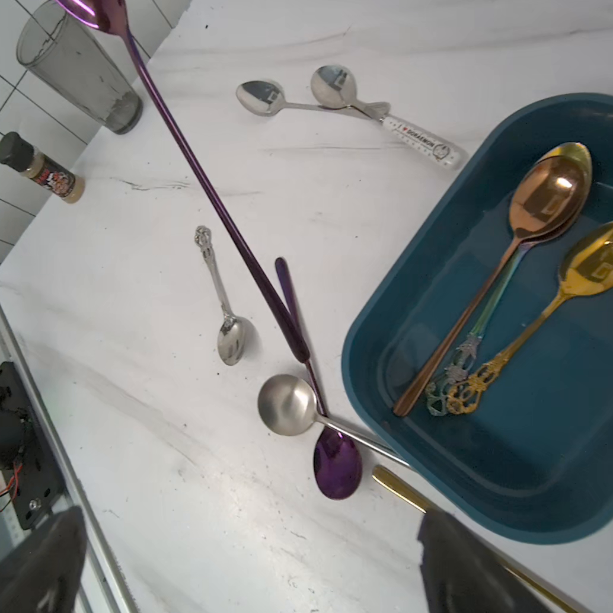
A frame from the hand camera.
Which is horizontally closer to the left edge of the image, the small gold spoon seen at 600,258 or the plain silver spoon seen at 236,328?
the plain silver spoon

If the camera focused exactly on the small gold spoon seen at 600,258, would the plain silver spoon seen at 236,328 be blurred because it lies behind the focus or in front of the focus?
behind the focus

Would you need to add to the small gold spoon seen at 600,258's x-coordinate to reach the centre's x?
no

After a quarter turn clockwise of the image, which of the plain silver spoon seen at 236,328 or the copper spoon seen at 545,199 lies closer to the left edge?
the plain silver spoon

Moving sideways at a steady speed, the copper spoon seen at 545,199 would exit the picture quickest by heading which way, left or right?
right

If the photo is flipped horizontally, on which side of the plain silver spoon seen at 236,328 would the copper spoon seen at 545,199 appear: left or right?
left

